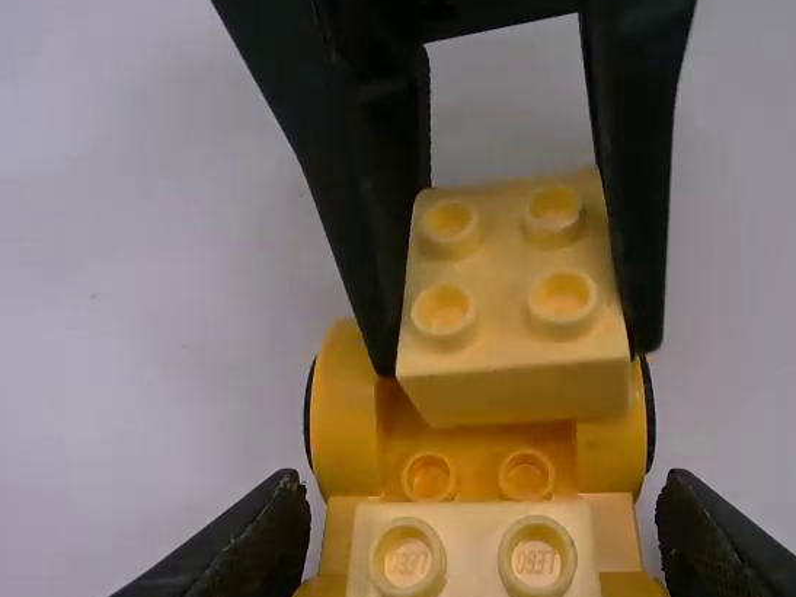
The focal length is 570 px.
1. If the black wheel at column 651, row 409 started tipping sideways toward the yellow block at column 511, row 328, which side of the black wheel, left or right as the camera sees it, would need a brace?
left
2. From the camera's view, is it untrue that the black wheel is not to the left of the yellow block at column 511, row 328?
no
